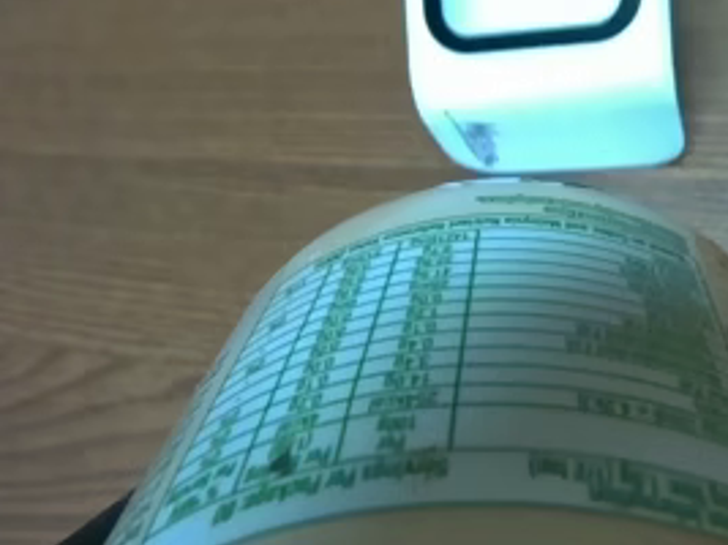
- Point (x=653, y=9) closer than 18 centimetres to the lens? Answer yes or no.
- No
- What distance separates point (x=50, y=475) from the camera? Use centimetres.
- 40 centimetres
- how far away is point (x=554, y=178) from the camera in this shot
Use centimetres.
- 33 centimetres
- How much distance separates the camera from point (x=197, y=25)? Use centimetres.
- 42 centimetres
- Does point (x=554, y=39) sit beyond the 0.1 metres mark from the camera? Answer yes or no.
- Yes
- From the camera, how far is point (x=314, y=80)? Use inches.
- 15 inches
